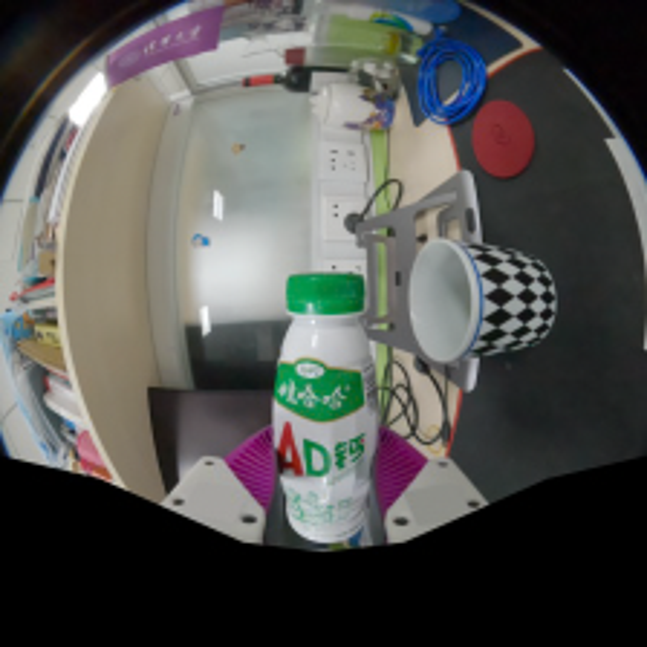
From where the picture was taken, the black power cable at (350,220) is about 39.9 cm away.
